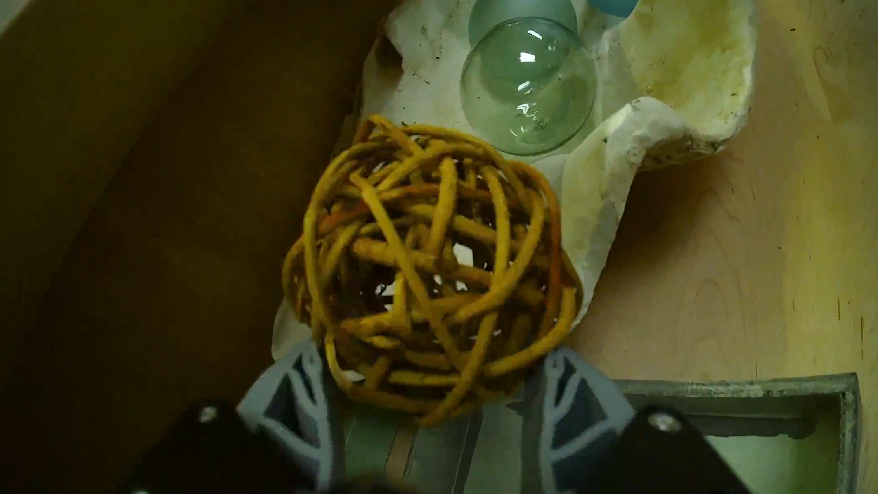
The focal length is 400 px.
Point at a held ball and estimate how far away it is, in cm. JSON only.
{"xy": [426, 273], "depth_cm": 9.2}
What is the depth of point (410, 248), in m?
0.095
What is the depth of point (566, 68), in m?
0.280
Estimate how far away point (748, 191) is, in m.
0.236
